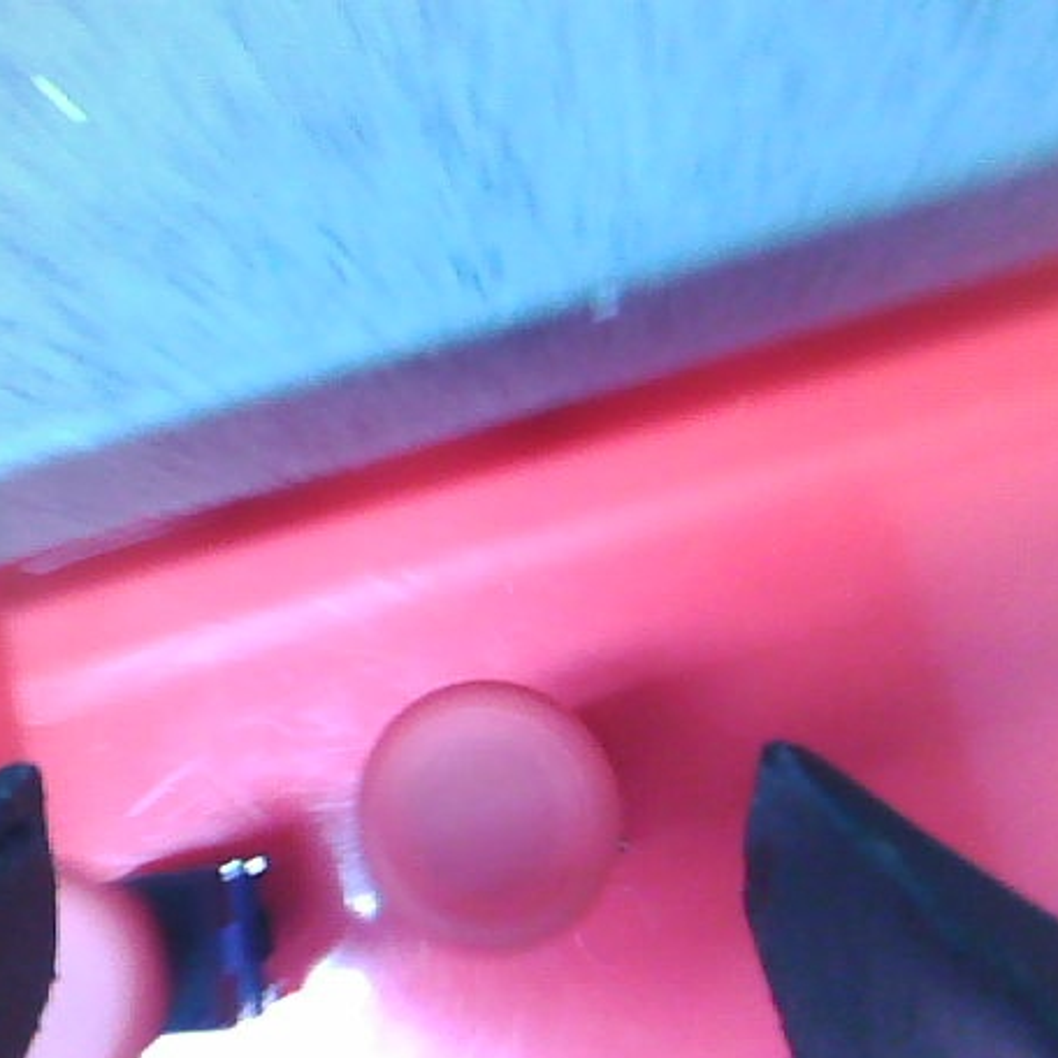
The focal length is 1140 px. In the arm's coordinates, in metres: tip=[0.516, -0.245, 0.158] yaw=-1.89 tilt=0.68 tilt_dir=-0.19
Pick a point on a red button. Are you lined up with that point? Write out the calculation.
Red button: at (490, 808)
Where the gripper would land if lowered vertically: (459, 860)
Error right in the picture ≈ 0.005 m
Error up in the picture ≈ 0.007 m
Picture right, in the arm's axes = (cos(yaw), sin(yaw)) = (cos(-1.89), sin(-1.89)) = (-0.314, -0.949)
Picture up, in the arm's axes = (-sin(yaw), cos(yaw)) = (0.949, -0.314)
Move = error right × picture right + error up × picture up = 0.005 × (-0.314, -0.949) + 0.007 × (0.949, -0.314) = (0.005, -0.007) m
New position = tip + move = (0.516, -0.245) + (0.005, -0.007) = (0.521, -0.252) m
Length of the move = √(0.005² + (-0.007)²) = 0.009 m
Lined up (within 0.02 m)? 0.009 < 0.02, so yes
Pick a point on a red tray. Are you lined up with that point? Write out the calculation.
Red tray: at (822, 558)
Where the gripper would land if lowered vertically: (459, 860)
Error right in the picture ≈ 0.073 m
Error up in the picture ≈ 0.061 m
Picture right, in the arm's axes = (cos(yaw), sin(yaw)) = (cos(-1.89), sin(-1.89)) = (-0.314, -0.949)
Picture up, in the arm's axes = (-sin(yaw), cos(yaw)) = (0.949, -0.314)
Move = error right × picture right + error up × picture up = 0.073 × (-0.314, -0.949) + 0.061 × (0.949, -0.314) = (0.035, -0.088) m
New position = tip + move = (0.516, -0.245) + (0.035, -0.088) = (0.551, -0.333) m
Length of the move = √(0.035² + (-0.088)²) = 0.095 m
Lined up (within 0.02 m)? 0.095 ≥ 0.02, so no
